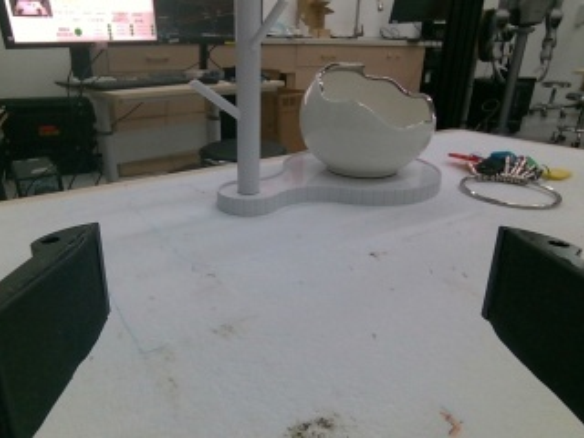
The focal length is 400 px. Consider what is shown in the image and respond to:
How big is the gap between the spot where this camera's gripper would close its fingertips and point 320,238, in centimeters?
20.2

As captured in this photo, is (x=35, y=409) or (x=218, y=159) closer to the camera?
(x=35, y=409)

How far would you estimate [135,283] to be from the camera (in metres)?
0.24

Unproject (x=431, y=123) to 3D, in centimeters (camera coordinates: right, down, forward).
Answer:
(13.2, -9.2, 39.1)

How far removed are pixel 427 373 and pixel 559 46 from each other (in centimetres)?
483.4

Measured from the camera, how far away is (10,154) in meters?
2.18

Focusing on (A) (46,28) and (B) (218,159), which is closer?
(B) (218,159)

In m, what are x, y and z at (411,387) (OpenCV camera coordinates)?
(0.052, 0.074, 0.178)

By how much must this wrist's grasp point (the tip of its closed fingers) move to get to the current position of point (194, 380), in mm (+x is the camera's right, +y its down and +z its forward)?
(-43, 65, 60)

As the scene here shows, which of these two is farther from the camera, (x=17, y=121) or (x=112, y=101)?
(x=17, y=121)

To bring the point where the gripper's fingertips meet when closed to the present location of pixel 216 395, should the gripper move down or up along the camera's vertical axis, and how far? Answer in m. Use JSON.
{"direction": "down", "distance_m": 0.068}

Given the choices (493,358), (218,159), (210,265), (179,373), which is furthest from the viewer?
(218,159)

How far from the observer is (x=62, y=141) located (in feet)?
7.41

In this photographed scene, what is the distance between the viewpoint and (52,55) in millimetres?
2508

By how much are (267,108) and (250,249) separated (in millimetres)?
2121

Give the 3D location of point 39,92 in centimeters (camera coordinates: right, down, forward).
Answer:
(-171.6, -86.3, 252.8)

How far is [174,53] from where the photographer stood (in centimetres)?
219.8

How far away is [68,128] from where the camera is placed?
2241 millimetres

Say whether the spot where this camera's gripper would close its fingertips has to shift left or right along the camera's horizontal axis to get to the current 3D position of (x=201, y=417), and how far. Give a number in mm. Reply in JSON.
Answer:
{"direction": "left", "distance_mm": 36}

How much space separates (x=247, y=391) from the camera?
170mm

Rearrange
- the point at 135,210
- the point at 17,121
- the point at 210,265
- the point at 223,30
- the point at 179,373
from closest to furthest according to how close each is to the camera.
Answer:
the point at 179,373, the point at 210,265, the point at 135,210, the point at 223,30, the point at 17,121

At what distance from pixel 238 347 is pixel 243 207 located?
17.0 centimetres

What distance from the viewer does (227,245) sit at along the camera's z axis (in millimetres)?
297

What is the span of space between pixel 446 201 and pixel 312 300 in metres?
0.22

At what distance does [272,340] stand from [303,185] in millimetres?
210

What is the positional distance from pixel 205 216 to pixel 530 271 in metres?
0.29

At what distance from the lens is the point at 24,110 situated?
211.9cm
